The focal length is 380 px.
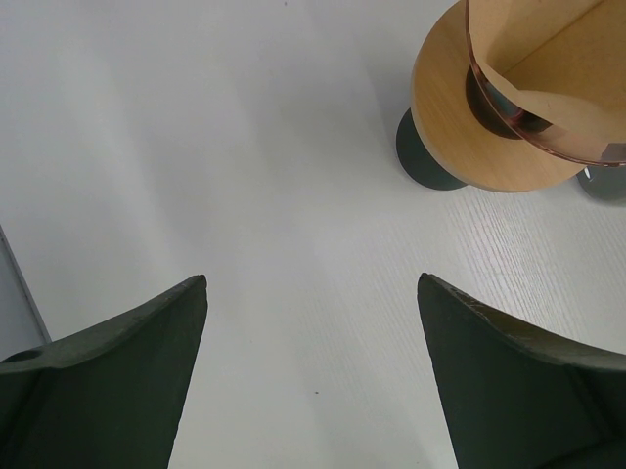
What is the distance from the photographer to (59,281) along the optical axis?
0.367 metres

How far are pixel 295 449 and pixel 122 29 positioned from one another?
43.8 centimetres

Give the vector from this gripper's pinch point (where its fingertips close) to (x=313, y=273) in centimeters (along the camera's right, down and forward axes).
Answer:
(-0.1, 1.6, 21.4)

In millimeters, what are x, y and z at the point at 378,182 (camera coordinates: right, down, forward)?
(58, -52, 361)

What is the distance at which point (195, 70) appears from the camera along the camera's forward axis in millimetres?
362

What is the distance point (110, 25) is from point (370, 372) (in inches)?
16.36

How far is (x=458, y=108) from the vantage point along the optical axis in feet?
0.724

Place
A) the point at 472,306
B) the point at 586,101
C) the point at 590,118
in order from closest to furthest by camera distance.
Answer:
the point at 472,306, the point at 590,118, the point at 586,101

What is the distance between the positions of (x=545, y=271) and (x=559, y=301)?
0.032 m

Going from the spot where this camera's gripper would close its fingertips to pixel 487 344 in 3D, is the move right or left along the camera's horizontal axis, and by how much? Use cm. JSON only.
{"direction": "right", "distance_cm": 4.3}

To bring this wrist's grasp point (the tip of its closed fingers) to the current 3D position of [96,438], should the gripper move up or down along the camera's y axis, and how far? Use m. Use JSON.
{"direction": "down", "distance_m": 0.022}

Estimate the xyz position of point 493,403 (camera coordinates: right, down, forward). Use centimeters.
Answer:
(4.1, 3.8, 8.8)

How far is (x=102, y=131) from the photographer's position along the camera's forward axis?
36.3 cm

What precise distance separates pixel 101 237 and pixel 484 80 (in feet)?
1.162

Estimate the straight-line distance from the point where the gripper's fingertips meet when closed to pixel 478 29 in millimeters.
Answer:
126

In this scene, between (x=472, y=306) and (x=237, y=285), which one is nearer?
(x=472, y=306)

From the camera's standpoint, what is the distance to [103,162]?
14.33 inches

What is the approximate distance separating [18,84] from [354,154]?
330 mm

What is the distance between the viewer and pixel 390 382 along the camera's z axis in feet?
1.198

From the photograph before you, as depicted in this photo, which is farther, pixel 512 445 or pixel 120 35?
pixel 120 35

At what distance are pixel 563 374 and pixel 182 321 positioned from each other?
0.337 ft

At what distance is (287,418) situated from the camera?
36.7cm

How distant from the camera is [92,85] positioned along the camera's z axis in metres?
0.363

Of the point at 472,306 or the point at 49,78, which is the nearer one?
the point at 472,306

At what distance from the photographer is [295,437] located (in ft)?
1.206

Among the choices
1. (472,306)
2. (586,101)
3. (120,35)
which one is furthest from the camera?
(120,35)

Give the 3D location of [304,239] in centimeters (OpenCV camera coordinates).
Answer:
(-1.1, 0.2, 36.3)
